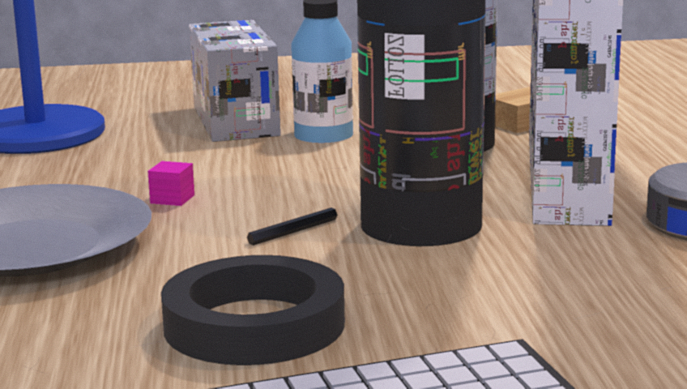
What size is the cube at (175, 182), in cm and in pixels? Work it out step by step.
Actual span ≈ 3.5 cm
Endpoints: (148, 184), (193, 182)
Span in the image = √((193 - 148)² + (184 - 182)²) = 45 px
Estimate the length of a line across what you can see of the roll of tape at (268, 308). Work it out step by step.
Actual span ≈ 10.6 cm
Endpoints: (162, 314), (343, 305)
Span in the image = √((343 - 162)² + (314 - 305)²) = 181 px
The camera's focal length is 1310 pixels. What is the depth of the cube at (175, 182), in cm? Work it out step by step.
Distance from the camera = focal length · actual span / span in the image = 1310 · 3.5 / 45 = 101.9 cm
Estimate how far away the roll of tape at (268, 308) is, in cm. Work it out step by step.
Distance from the camera = focal length · actual span / span in the image = 1310 · 10.6 / 181 = 76.7 cm
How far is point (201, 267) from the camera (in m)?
0.817
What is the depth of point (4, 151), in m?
1.137
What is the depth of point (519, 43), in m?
3.389
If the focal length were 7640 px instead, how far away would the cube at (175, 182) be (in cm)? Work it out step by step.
Distance from the camera = focal length · actual span / span in the image = 7640 · 3.5 / 45 = 594.2 cm
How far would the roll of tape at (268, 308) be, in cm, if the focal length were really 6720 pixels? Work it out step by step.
Distance from the camera = focal length · actual span / span in the image = 6720 · 10.6 / 181 = 393.5 cm
